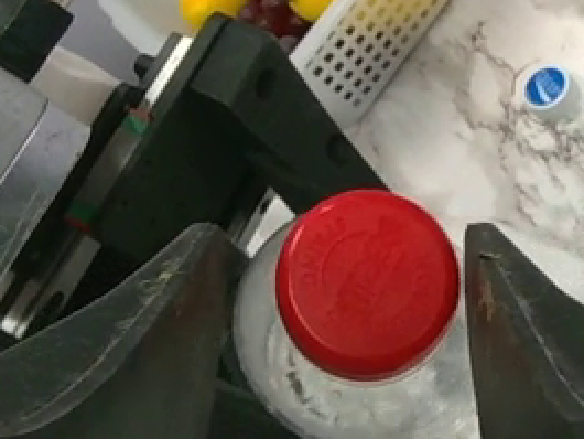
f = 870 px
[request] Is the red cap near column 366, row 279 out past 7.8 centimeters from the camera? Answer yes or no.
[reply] Yes
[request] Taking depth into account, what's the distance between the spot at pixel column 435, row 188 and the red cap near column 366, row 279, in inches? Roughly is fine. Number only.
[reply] 15
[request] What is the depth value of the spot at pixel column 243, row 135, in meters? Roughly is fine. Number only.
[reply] 0.22
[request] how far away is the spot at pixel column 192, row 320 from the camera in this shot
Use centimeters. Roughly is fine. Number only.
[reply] 12
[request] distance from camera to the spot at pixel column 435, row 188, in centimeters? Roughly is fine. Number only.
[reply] 52
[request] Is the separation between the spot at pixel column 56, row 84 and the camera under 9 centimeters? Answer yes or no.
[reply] No
